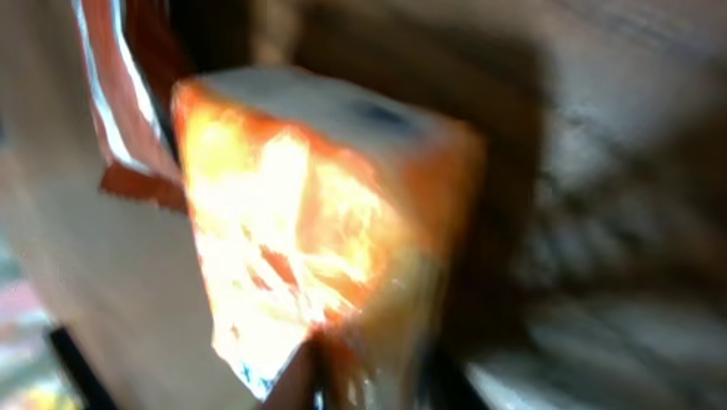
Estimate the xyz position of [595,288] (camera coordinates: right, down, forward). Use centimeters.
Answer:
(3.4, 1.2, 7.2)

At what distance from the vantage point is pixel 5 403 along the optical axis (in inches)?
37.83

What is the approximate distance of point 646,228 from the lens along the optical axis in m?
0.064

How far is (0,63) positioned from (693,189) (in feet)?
1.156

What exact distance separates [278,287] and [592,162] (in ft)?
0.170

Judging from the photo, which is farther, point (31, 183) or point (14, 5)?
point (31, 183)

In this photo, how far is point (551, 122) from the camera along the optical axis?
0.067m

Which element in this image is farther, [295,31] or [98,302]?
[98,302]

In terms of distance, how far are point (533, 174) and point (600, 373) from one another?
3.4 cm

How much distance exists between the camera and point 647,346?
0.227 ft

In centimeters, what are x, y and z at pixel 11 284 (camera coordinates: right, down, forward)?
(-61.8, 13.9, 83.1)

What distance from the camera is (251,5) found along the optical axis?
0.103 metres

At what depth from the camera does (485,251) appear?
0.274 ft

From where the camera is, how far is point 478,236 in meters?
0.083

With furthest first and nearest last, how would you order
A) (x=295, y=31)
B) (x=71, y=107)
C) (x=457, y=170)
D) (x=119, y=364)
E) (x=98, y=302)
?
(x=119, y=364), (x=98, y=302), (x=71, y=107), (x=295, y=31), (x=457, y=170)

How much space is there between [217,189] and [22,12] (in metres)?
0.208

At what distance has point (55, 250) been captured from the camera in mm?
379

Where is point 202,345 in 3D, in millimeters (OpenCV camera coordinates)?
(-70, 61, 208)

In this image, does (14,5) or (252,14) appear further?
(14,5)

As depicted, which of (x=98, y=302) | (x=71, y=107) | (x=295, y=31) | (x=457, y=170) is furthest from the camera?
(x=98, y=302)

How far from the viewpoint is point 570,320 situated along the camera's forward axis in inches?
3.01

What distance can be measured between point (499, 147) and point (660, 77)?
0.077 feet
